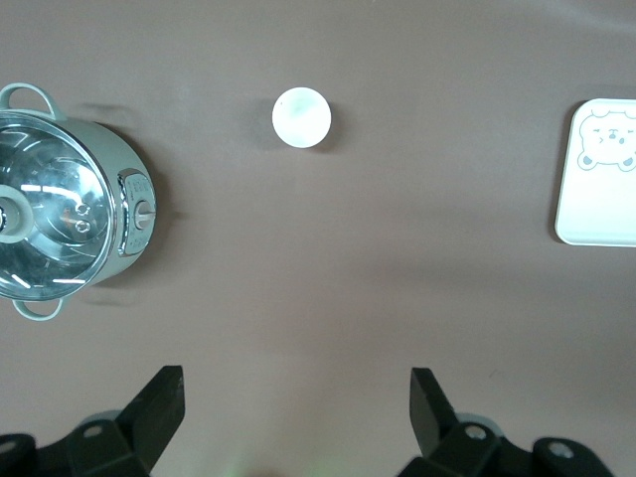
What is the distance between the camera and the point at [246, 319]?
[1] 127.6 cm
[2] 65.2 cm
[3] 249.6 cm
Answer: [2]
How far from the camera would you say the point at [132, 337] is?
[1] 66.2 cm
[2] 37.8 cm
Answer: [1]
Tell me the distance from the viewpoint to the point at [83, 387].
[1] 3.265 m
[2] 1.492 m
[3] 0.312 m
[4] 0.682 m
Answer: [4]
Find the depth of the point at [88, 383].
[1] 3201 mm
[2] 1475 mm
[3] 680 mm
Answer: [3]
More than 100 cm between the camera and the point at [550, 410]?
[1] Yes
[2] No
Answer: [2]
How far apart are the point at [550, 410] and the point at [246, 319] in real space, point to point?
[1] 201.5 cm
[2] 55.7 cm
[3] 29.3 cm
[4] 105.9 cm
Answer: [2]
